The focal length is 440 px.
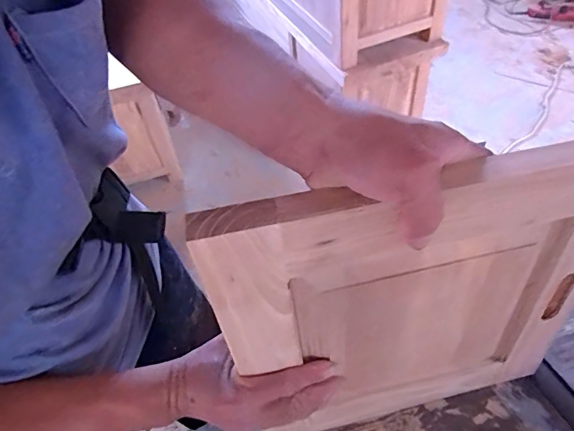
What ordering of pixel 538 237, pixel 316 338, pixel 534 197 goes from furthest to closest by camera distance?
pixel 316 338
pixel 538 237
pixel 534 197

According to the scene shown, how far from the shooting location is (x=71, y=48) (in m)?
0.259

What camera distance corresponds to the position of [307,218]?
26.8 cm

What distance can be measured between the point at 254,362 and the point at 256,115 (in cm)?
20.8

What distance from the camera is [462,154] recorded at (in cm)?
29.1

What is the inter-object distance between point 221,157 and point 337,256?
176.8 centimetres

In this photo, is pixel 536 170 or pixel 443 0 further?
pixel 443 0

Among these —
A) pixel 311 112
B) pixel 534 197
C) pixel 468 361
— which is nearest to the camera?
pixel 311 112

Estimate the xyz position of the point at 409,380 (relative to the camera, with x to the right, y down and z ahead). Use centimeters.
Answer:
(13.6, 18.3, 46.3)

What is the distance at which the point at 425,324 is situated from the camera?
38.5 centimetres

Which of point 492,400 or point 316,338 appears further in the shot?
point 492,400

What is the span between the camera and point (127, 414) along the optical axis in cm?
37.9

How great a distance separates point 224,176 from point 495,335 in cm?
159.1

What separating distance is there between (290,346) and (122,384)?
152mm

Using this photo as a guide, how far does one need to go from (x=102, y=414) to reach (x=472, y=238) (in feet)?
1.083

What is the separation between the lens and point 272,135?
0.285 metres

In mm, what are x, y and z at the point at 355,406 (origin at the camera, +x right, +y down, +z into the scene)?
(79, 218, 481)

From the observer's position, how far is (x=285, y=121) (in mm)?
277

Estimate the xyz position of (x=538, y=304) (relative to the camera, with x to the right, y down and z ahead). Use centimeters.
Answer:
(24.7, 8.8, 40.3)

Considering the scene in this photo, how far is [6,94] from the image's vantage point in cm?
23.8

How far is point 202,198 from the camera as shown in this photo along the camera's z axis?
187.2cm

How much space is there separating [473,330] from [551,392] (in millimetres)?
205
